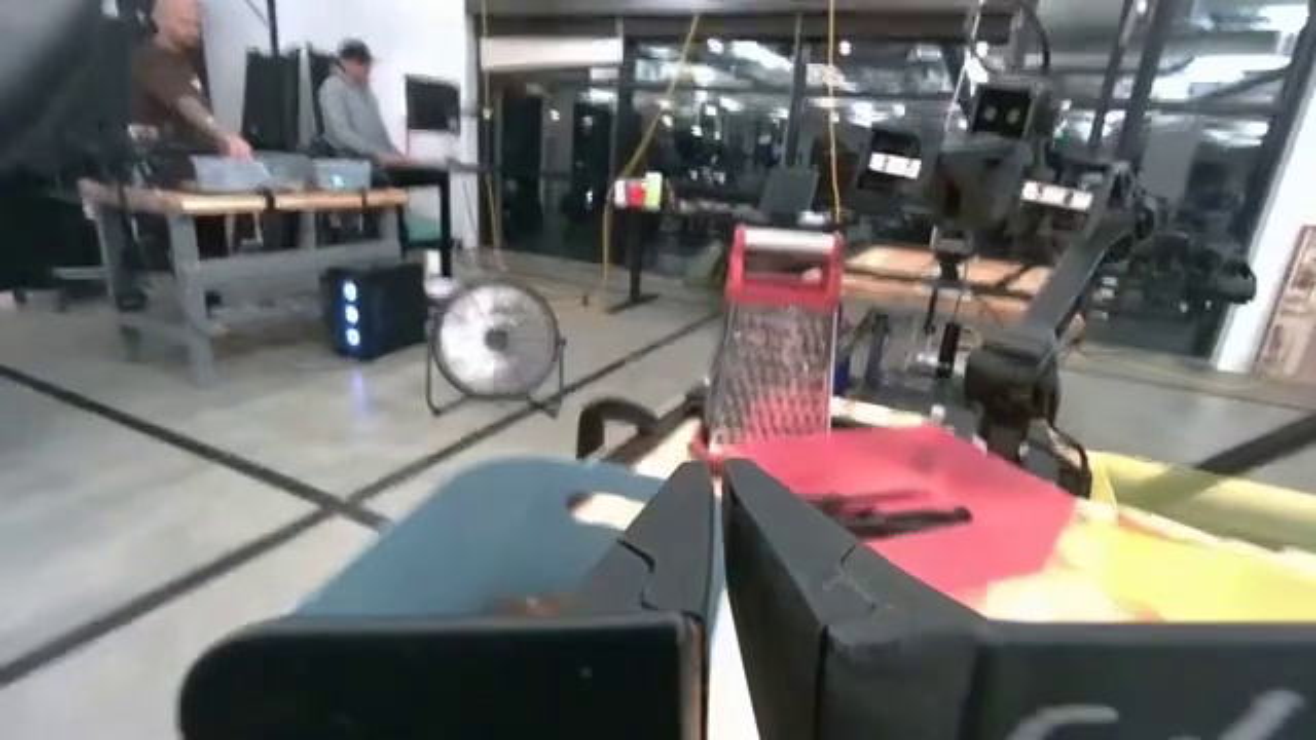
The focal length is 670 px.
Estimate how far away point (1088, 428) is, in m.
3.297
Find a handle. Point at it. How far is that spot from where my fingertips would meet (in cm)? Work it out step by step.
Where the fingertips would meet: pixel (724, 492), depth ≈ 11.0 cm
Handle: pixel (765, 288), depth ≈ 66.2 cm
Ahead = object depth - fingertip depth = 66.2 - 11.0 = 55.2 cm
Right of the fingertips ≈ 9.3 cm
Down from the fingertips ≈ -10.6 cm
Total distance = sqrt(ahead^2 + right^2 + down^2) = sqrt(55.2^2 + 9.3^2 + (-10.6)^2) = 57.0 cm
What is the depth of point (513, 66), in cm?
543.0
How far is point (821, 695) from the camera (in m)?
0.062
